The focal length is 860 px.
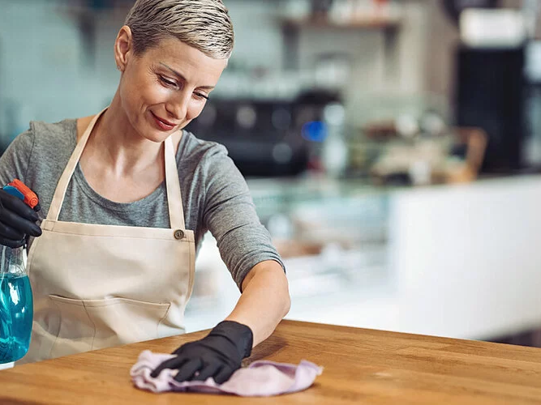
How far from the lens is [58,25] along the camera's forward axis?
463cm

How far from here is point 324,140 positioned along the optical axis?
535 centimetres

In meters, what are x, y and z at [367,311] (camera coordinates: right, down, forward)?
(0.42, 0.47, 3.74)

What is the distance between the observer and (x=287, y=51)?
5.78 meters

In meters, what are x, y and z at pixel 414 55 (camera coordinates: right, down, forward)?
(0.95, -0.98, 5.72)

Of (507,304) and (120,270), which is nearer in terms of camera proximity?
(120,270)

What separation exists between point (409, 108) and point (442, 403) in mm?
4042

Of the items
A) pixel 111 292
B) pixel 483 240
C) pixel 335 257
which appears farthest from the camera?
pixel 483 240

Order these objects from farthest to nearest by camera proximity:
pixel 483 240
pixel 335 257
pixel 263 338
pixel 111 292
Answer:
pixel 483 240, pixel 335 257, pixel 111 292, pixel 263 338

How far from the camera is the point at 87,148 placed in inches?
68.5

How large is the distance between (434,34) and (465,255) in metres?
1.94

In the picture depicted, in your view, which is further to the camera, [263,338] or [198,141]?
[198,141]

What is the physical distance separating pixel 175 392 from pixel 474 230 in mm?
3361

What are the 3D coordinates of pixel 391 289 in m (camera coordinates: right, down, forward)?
(0.55, 0.39, 3.90)

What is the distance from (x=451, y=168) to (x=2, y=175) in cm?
307

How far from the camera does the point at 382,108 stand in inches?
205

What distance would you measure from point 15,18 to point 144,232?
3087mm

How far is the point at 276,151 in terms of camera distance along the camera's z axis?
5449mm

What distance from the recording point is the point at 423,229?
4034 mm

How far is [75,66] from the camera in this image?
4.78 meters

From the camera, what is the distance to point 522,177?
4767 mm

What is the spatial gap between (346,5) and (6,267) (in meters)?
4.36

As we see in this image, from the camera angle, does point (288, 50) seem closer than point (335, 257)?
No
